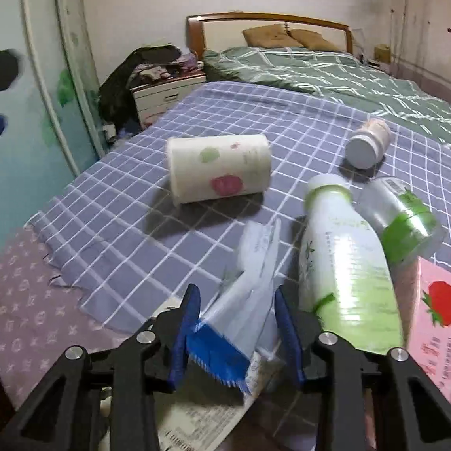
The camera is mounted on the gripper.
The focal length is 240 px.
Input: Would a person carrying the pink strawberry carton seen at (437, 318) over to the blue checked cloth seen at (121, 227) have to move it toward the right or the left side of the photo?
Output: left
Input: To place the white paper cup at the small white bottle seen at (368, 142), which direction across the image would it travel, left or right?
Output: right
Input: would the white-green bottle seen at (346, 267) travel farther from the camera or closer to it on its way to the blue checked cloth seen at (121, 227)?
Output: farther
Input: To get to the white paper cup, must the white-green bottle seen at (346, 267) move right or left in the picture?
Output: left
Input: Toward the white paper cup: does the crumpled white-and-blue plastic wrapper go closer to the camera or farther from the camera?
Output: farther
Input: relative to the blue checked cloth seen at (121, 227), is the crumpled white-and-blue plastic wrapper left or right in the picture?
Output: right
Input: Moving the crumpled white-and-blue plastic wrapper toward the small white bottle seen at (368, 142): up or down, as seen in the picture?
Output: up
